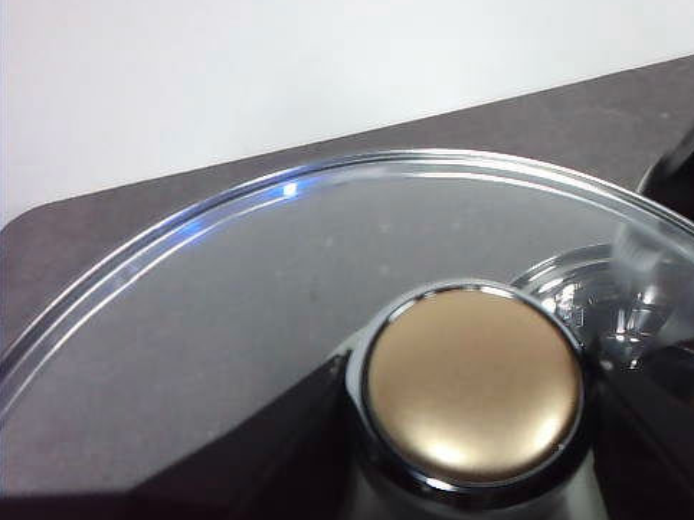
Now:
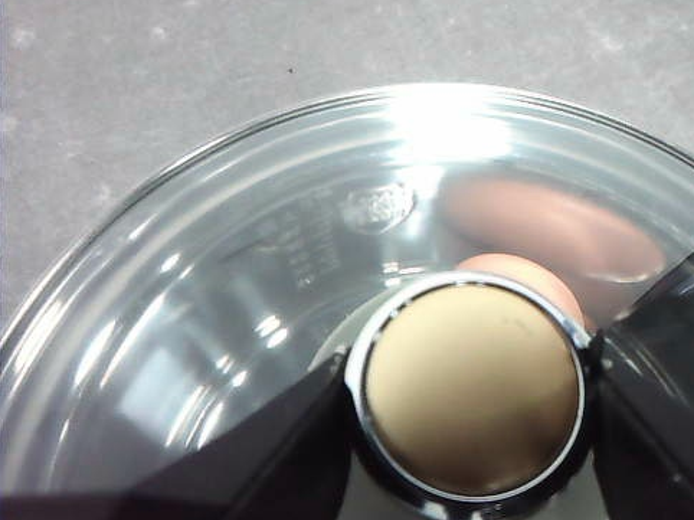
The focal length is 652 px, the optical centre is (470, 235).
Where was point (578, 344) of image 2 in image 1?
on the gripper
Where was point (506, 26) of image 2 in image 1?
hidden
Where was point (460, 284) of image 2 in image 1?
moved
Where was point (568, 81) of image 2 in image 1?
out of view
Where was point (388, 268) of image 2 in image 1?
[619, 314]
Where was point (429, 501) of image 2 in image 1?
moved
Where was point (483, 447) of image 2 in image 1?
moved
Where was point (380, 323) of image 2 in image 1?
moved
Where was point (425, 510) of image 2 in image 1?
moved
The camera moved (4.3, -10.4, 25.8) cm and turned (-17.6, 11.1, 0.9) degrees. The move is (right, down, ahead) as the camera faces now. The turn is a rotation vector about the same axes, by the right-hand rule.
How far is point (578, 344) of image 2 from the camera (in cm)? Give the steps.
In image 1: it moves with the camera, so can't triangulate
Estimated depth: about 12.0 cm
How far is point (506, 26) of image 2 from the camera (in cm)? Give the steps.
In image 1: hidden, so can't triangulate
Estimated depth: about 44.0 cm
